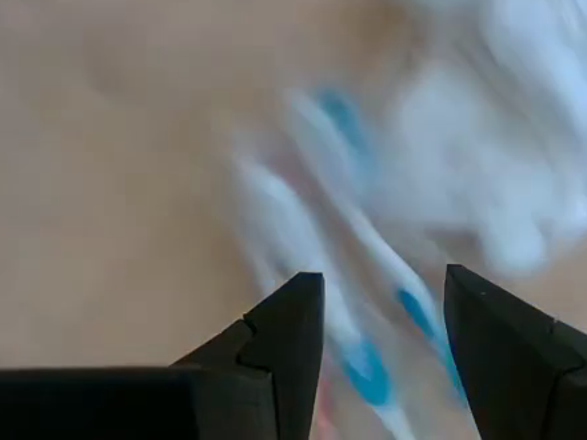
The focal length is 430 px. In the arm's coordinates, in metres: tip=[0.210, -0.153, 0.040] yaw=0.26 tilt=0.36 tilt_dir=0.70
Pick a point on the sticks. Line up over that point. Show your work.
Sticks: at (336, 302)
Spot straight below the gripper: (321, 227)
Offset right in the picture ≈ 0.006 m
Offset up in the picture ≈ -0.029 m
Picture right, in the arm's axes = (cos(yaw), sin(yaw)) = (cos(0.26), sin(0.26)) = (0.966, 0.257)
Picture up, in the arm's axes = (-sin(yaw), cos(yaw)) = (-0.257, 0.966)
Move = offset right · picture right + offset up · picture up = 0.006 · (0.966, 0.257) + (-0.029) · (-0.257, 0.966) = (0.013, -0.026) m
Target = tip + move = (0.210, -0.153) + (0.013, -0.026) = (0.223, -0.179) m
Length of the move = √(0.013² + (-0.026)²) = 0.029 m
Already lined up (within 0.02 m)? 0.029 ≥ 0.02, so no
